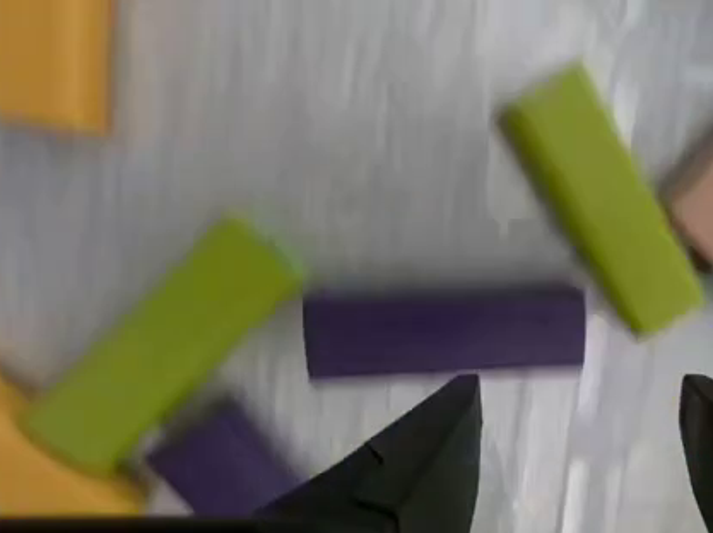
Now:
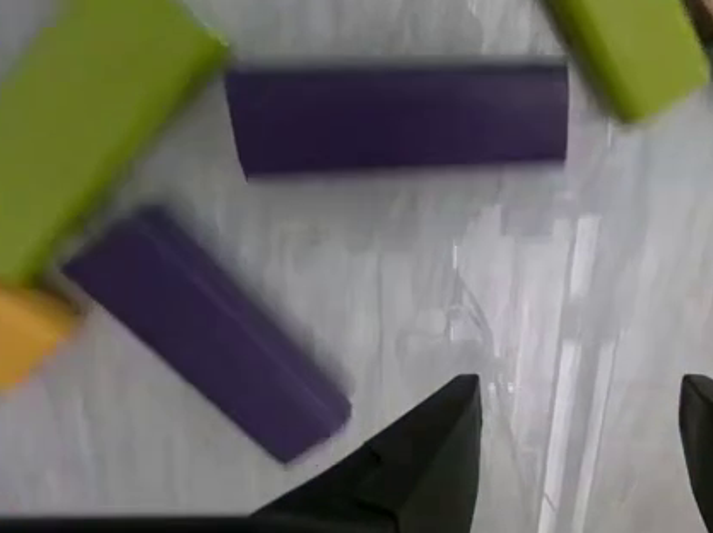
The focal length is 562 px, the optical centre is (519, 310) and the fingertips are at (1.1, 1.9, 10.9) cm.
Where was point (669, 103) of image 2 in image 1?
[671, 319]
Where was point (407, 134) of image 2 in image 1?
[450, 349]
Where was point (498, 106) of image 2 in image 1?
[527, 321]
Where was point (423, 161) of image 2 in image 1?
[462, 364]
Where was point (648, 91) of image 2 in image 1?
[650, 309]
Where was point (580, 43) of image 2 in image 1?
[601, 277]
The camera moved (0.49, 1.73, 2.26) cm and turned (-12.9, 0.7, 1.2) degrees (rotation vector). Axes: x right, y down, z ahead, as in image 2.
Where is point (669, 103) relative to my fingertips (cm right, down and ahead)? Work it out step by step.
In image 1: (671, 319)
Lens distortion: small
Without the rotation = (671, 319) rotated by (12.9, -0.7, -1.2) degrees = (666, 188)
Disparity in y = 188 − 103 = 85 px
Pixels from centre = 188 − 310 = -122 px
Depth = (focal length × move down − pixels from centre × move ahead) ÷ disparity = (562 × 1.73 − (-122) × 2.26) ÷ 85 = (972.26 − (-275.72)) ÷ 85 = 1247.98 ÷ 85 = 14.7 cm
Right of the camera = (x − centre x) × depth ÷ focal length = (669 − 519) × 14.7 ÷ 562 = 3.9 cm
Down from the camera = (y − centre y) × depth ÷ focal length = (103 − 310) × 14.7 ÷ 562 = -5.4 cm
Offset = (right, down, depth) − fingertips = (3.9, -5.4, 14.7) − (1.1, 1.9, 10.9) = (2.8, -7.3, 3.8) cm
If I closed now, would that point be between the fingertips? no
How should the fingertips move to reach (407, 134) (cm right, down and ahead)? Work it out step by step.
In image 1: (450, 349)
Lens distortion: small
Without the rotation = (450, 349) rotated by (12.9, -0.7, -1.2) degrees = (442, 223)
Disparity in y = 223 − 134 = 89 px
Pixels from centre = 223 − 310 = -87 px
Depth = (focal length × move down − pixels from centre × move ahead) ÷ disparity = (562 × 1.73 − (-87) × 2.26) ÷ 89 = (972.26 − (-196.62)) ÷ 89 = 1168.88 ÷ 89 = 13.1 cm
Right of the camera = (x − centre x) × depth ÷ focal length = (407 − 519) × 13.1 ÷ 562 = -2.6 cm
Down from the camera = (y − centre y) × depth ÷ focal length = (134 − 310) × 13.1 ÷ 562 = -4.1 cm
Offset = (right, down, depth) − fingertips = (-2.6, -4.1, 13.1) − (1.1, 1.9, 10.9) = (-3.7, -6.0, 2.2) cm
If I closed now, would that point be between the fingertips? no
